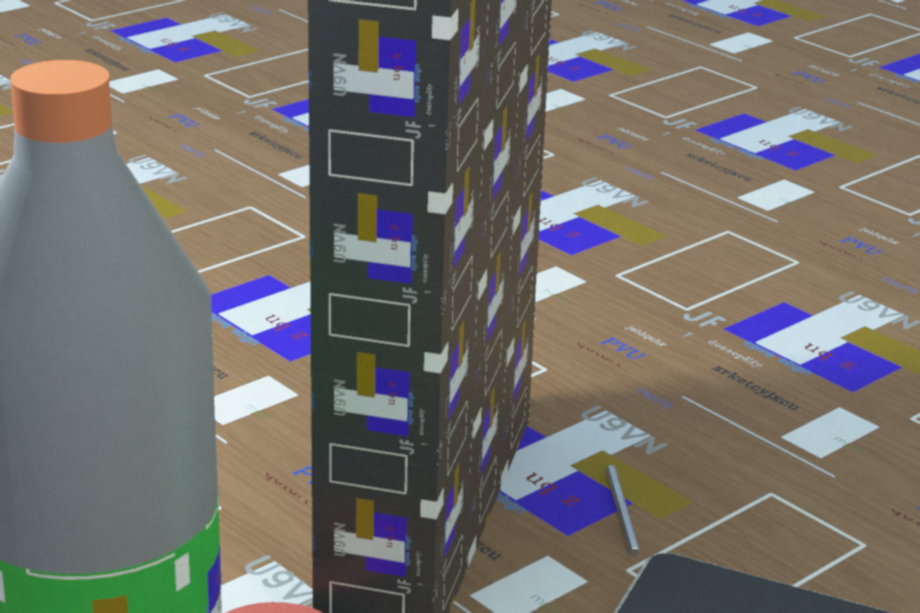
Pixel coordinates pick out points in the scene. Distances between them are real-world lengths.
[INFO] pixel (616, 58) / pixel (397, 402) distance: 0.807 metres.
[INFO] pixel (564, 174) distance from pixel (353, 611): 0.547 metres.
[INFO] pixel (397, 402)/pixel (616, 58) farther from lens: Pixel (616, 58).
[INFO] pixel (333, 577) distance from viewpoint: 0.821 metres.
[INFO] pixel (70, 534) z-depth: 0.604 metres.
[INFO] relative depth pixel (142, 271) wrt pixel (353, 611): -0.240 metres.
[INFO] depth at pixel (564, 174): 1.310 metres.
